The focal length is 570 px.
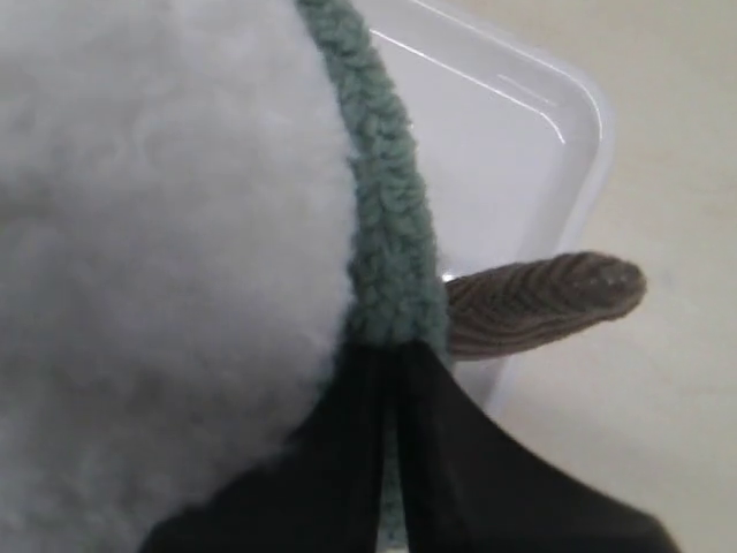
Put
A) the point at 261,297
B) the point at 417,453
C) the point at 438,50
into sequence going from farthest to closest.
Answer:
the point at 438,50 > the point at 261,297 > the point at 417,453

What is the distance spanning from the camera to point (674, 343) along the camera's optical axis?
0.755 ft

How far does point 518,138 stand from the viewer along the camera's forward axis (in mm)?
225

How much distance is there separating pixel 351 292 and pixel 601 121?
0.158 meters

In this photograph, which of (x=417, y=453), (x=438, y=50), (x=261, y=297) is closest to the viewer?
(x=417, y=453)

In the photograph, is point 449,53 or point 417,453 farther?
point 449,53

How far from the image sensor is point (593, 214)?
22.7cm

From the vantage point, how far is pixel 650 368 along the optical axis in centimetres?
23.0

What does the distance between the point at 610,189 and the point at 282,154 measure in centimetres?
16.3

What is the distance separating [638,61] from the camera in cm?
23.0

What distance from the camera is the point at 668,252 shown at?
0.230m

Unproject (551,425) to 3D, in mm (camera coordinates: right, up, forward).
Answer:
(73, -68, 227)

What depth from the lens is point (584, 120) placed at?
0.225 metres

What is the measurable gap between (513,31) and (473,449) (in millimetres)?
194

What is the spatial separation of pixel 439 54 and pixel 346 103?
0.123 meters

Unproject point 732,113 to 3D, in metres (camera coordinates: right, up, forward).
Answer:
(0.148, 0.057, 0.232)

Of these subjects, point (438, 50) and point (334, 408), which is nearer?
point (334, 408)

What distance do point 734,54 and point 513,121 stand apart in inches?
3.76

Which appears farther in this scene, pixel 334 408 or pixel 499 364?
pixel 499 364

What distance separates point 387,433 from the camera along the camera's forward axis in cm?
11.1

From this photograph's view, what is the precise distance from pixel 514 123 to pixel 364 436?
0.572ft

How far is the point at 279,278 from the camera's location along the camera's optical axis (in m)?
0.110

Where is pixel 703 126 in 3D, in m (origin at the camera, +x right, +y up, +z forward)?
(0.135, 0.051, 0.231)
